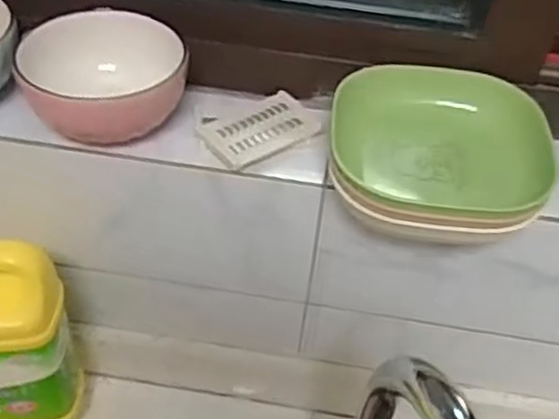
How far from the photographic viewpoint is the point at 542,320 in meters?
0.562

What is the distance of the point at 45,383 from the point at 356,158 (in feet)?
1.037

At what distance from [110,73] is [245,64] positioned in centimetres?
10.4

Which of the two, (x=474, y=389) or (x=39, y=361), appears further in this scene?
(x=474, y=389)

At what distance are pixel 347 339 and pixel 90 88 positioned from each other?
295mm

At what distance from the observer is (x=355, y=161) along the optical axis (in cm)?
48.3

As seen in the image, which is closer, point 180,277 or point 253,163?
point 253,163

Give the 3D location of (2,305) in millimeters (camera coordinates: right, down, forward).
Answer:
(-199, 69, 510)

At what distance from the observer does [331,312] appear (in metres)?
0.596

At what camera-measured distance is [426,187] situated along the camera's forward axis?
1.592 ft

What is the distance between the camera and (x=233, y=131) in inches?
20.37

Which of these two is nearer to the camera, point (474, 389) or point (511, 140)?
point (511, 140)

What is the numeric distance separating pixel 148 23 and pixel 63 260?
0.208m

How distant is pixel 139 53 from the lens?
53.7cm

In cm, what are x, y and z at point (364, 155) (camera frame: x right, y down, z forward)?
(5.7, -3.7, 48.5)

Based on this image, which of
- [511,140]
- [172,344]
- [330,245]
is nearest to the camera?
[511,140]

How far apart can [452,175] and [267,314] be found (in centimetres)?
21.5

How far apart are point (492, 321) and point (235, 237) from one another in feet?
0.711

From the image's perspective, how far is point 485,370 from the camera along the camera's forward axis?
636mm

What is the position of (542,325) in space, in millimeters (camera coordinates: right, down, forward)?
(207, 91, 565)

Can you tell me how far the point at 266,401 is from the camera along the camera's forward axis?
66.5 cm

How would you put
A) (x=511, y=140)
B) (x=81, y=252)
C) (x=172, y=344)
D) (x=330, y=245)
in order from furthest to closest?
1. (x=172, y=344)
2. (x=81, y=252)
3. (x=330, y=245)
4. (x=511, y=140)

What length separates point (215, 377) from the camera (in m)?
0.665
